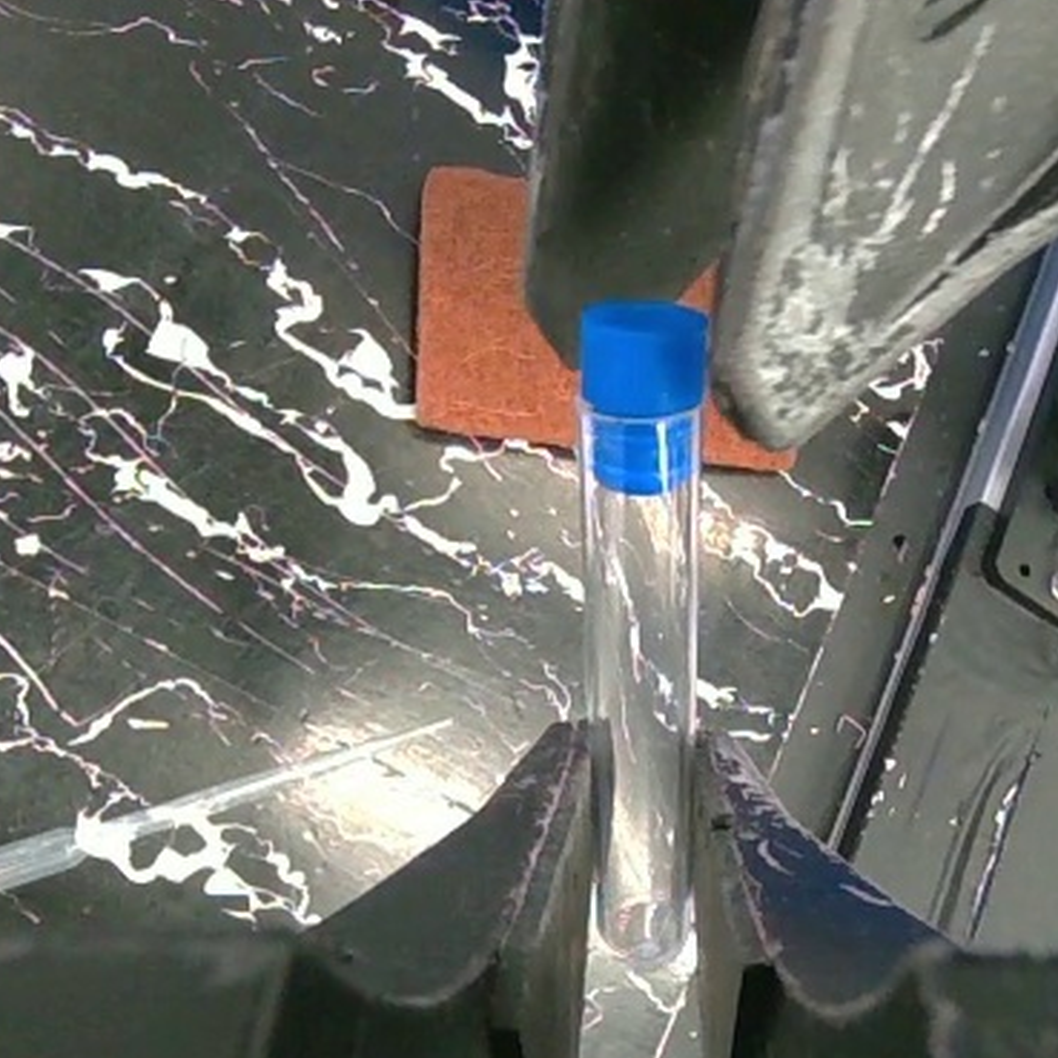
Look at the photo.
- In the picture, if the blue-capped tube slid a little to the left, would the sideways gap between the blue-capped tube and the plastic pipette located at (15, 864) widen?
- No.
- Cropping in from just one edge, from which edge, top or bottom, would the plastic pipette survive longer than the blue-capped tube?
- Top.
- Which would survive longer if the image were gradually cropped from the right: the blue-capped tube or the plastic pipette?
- The plastic pipette.
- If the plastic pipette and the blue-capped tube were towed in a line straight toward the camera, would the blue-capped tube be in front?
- Yes.
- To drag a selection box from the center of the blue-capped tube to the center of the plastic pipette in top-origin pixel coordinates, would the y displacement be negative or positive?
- Positive.
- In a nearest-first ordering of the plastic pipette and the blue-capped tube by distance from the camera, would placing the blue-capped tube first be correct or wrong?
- Correct.
